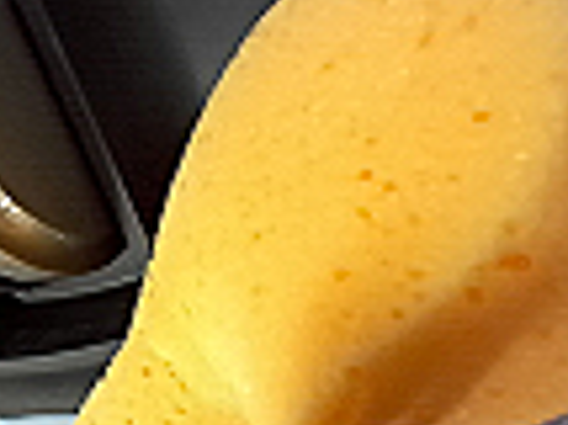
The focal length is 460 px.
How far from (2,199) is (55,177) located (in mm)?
24

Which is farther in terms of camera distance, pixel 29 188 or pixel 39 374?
pixel 39 374

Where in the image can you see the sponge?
(400, 231)

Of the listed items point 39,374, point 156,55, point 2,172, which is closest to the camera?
point 2,172

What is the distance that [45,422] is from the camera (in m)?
0.266

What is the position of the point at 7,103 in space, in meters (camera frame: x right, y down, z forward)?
(-0.099, -0.040, 0.156)

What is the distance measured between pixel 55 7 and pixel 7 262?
0.098 metres

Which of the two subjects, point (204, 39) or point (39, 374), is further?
point (39, 374)

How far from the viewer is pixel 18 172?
15.4cm

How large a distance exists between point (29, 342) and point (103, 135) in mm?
151

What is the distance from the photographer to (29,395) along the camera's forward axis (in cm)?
26.3

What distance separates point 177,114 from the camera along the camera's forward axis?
0.193 m

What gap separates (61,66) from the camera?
0.169 meters

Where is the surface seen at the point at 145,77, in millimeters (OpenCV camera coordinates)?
(-57, -56, 187)

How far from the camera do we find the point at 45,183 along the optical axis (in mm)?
163

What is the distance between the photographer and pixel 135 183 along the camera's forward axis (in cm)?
18.2

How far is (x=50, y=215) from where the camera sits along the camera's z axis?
16.2cm
